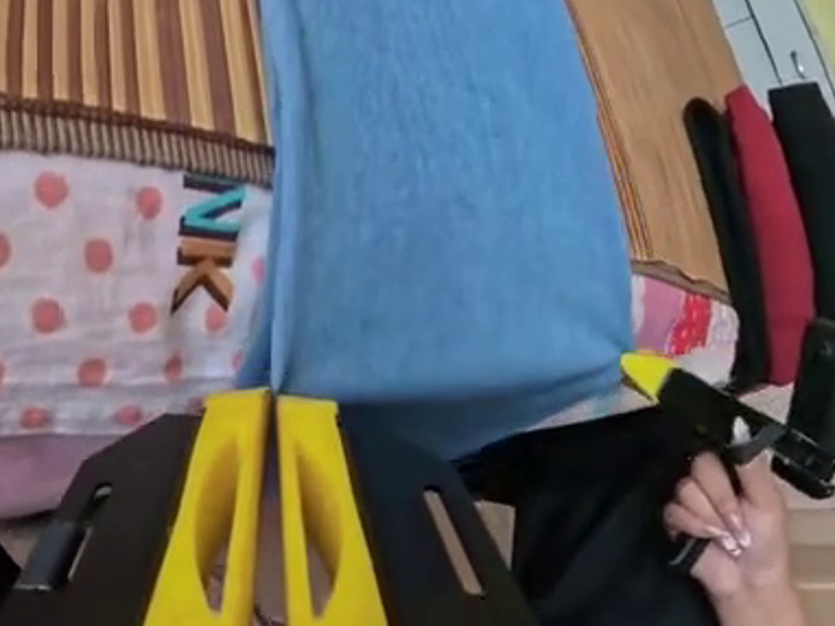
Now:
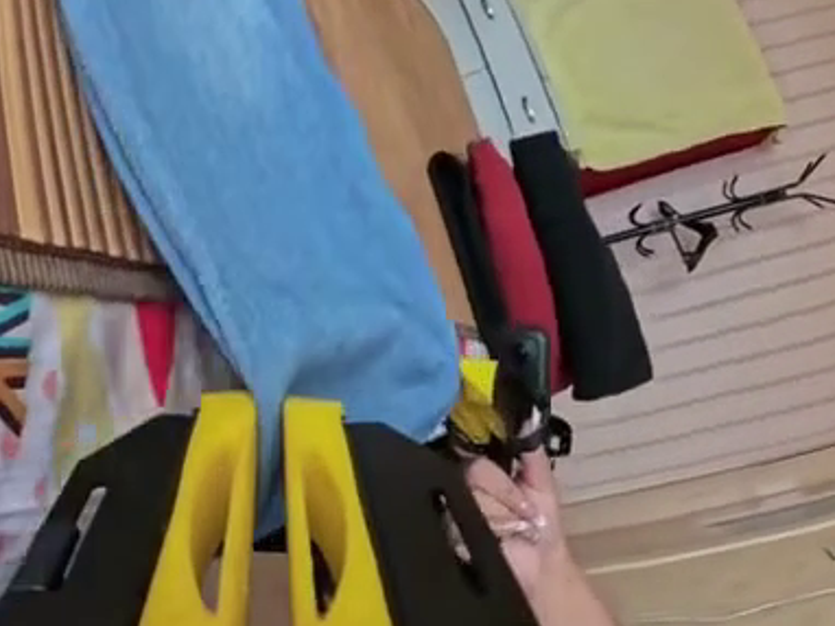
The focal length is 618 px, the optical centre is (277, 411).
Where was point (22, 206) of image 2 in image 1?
[239, 110]
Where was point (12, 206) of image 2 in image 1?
[228, 110]
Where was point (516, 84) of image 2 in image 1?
[784, 36]
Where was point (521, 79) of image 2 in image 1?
[788, 32]
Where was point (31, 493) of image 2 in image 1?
[230, 363]
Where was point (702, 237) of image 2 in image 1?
out of view
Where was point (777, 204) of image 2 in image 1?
out of view
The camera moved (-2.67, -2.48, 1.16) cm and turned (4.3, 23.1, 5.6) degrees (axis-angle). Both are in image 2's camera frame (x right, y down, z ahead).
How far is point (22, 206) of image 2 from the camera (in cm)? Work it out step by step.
Match in image 1: (239, 110)
Lens distortion: too large to triangulate
Depth: about 20.0 cm
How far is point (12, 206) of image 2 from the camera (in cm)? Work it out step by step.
Match in image 1: (228, 110)
Lens distortion: too large to triangulate
Depth: about 19.5 cm
